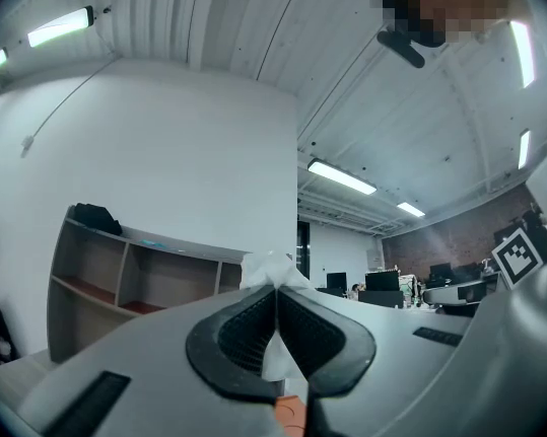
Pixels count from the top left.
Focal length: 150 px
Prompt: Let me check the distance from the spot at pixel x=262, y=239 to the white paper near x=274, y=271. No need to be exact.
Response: Approximately 57 centimetres.

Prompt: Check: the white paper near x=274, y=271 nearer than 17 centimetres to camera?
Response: Yes.

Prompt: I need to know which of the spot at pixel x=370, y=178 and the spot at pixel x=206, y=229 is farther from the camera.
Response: The spot at pixel x=370, y=178.

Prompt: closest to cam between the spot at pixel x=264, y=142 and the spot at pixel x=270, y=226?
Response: The spot at pixel x=270, y=226.

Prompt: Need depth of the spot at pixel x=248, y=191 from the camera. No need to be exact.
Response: Approximately 73 centimetres.

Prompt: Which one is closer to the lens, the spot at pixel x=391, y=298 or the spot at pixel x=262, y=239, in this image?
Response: The spot at pixel x=262, y=239.

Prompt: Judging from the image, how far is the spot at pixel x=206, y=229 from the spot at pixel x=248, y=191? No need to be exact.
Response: Approximately 27 centimetres.

